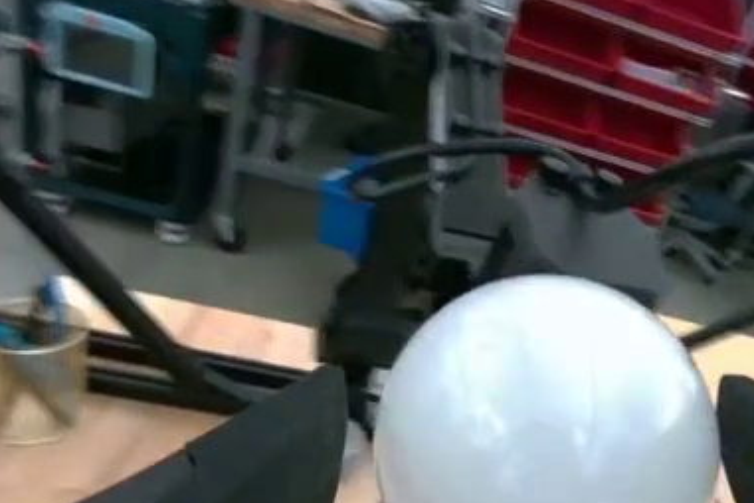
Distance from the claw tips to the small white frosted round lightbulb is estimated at 0.6 inches.
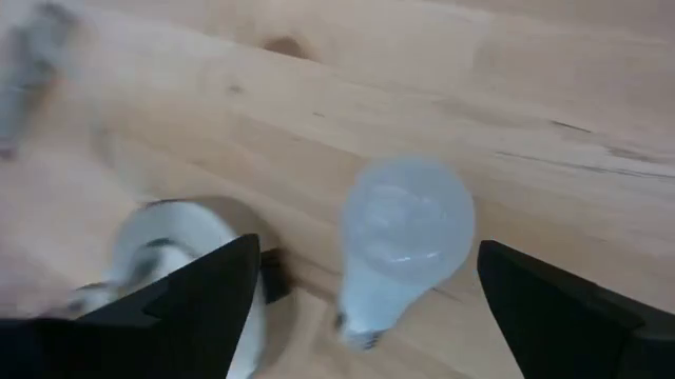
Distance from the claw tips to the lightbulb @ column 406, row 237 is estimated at 1.2 inches.
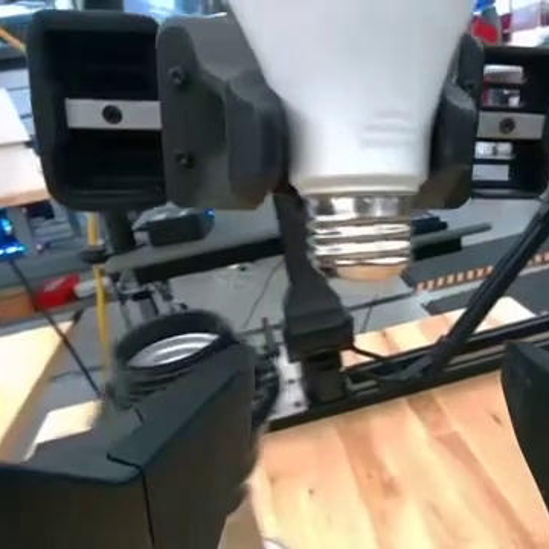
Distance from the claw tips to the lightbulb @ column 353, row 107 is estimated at 2.3 inches.
